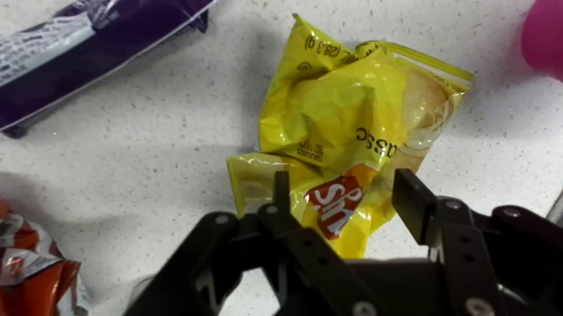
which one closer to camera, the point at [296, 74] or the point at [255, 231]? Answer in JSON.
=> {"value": "point at [255, 231]"}
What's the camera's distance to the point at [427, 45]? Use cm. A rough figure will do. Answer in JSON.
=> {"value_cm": 19}
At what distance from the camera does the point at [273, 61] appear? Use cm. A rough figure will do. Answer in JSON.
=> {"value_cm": 18}
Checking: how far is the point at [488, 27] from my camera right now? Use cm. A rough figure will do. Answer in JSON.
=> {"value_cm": 19}
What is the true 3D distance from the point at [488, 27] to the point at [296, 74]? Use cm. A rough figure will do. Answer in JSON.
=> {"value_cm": 13}
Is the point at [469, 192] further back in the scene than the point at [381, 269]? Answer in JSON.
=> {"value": true}
